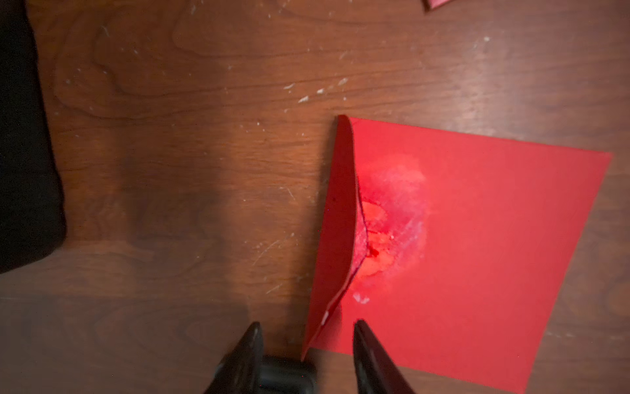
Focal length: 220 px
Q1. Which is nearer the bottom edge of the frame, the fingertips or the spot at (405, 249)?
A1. the fingertips

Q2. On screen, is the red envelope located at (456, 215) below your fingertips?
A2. no

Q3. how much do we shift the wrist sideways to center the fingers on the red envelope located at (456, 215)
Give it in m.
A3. 0.092 m to the right

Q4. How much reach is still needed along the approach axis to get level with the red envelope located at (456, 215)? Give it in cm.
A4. 5.9 cm

